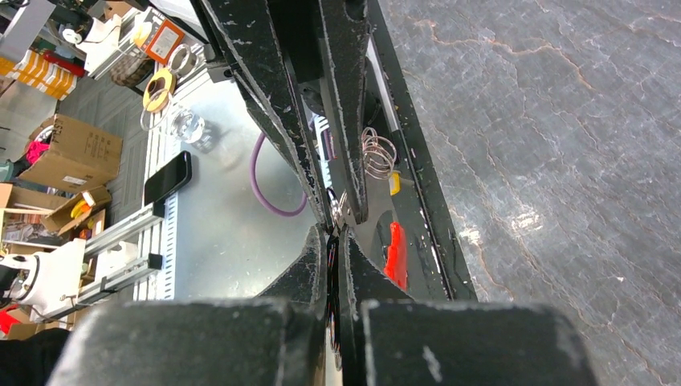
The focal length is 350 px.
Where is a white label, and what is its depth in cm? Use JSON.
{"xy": [169, 36], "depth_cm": 87.6}
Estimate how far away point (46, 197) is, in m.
2.564
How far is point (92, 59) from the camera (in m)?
1.124
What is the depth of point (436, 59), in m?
0.480
